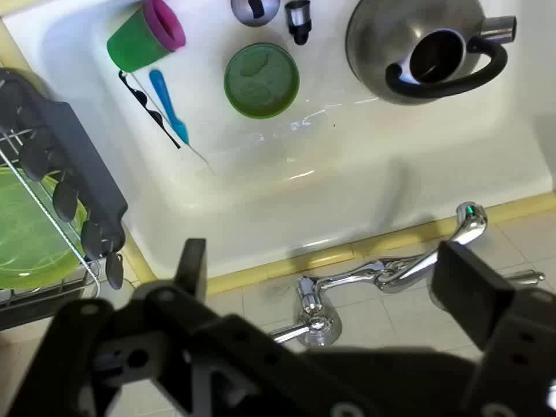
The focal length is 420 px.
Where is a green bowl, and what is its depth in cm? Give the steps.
Pixel: (262, 76)
Opposite edges: (224, 80), (299, 80)
Apparent size = 299 − 224 = 75 px
True size ≈ 11.9 cm
Depth = focal length × true size ÷ apparent size = 420 × 11.9 ÷ 75 = 66.6 cm
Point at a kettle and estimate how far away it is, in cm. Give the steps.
Pixel: (419, 41)
Opposite edges: (346, 52), (506, 52)
Apparent size = 506 − 346 = 160 px
True size ≈ 22.7 cm
Depth = focal length × true size ÷ apparent size = 420 × 22.7 ÷ 160 = 59.6 cm
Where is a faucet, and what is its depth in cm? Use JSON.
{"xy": [391, 274], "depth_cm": 53.8}
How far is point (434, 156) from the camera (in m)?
0.771
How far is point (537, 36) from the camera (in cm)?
63.1
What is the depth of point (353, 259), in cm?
70.9
